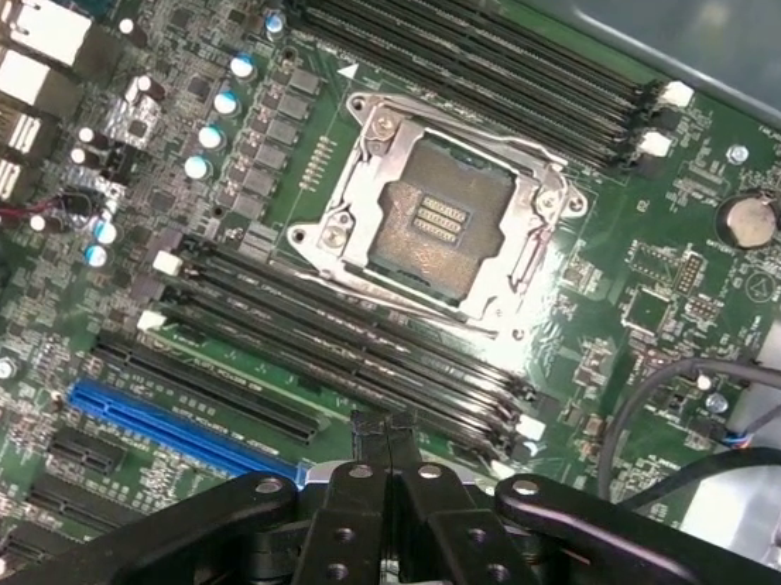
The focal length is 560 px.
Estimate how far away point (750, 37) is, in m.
0.182
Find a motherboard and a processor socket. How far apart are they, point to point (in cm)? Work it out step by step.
Motherboard: pixel (359, 184), depth: about 20.9 cm
Processor socket: pixel (438, 222), depth: about 21.6 cm
Difference in the image plane: about 3.4 cm
Depth difference = 21.6 - 20.9 = 0.7 cm
Straight-line distance = sqrt(difference in the image plane^2 + depth difference^2) = sqrt(3.4^2 + 0.7^2) = 3.5 cm
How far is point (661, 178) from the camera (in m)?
0.221
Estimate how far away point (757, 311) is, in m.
0.225
